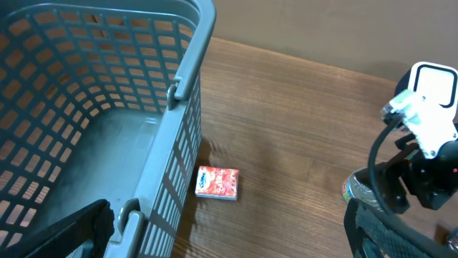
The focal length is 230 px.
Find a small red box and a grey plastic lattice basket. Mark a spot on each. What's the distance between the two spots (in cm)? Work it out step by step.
Small red box: pixel (217, 179), depth ≈ 41.0 cm
Grey plastic lattice basket: pixel (101, 137), depth ≈ 45.6 cm
Difference in the image plane ≈ 24.3 cm
Depth difference = 45.6 - 41.0 = 4.6 cm
Distance = √(difference in the image plane² + depth difference²) = √(24.3² + 4.6²) = 24.7 cm
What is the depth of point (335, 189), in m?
0.428
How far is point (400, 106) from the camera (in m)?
0.277
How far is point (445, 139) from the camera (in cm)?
26.6
